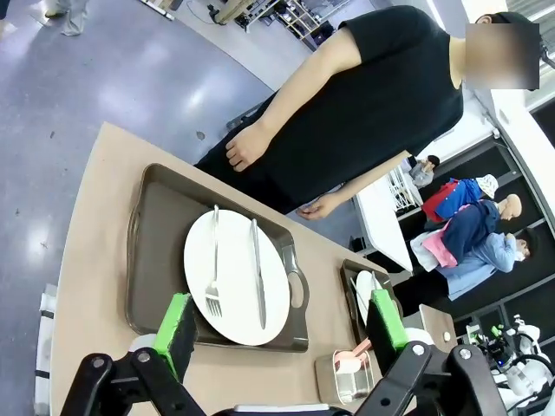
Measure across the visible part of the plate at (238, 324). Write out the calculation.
Actual span ≈ 25.7 cm
Edges: (204, 214), (268, 341)
Apparent span = √((268 - 204)² + (341 - 214)²) = 142 px
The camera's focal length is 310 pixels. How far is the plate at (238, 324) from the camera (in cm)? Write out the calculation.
Depth = focal length · actual span / apparent span = 310 · 25.7 / 142 = 56.1 cm
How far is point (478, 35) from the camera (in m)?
0.503
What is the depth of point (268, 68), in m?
3.683
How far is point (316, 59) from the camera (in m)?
0.593
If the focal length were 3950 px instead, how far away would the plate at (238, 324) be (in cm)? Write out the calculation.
Depth = focal length · actual span / apparent span = 3950 · 25.7 / 142 = 714.9 cm
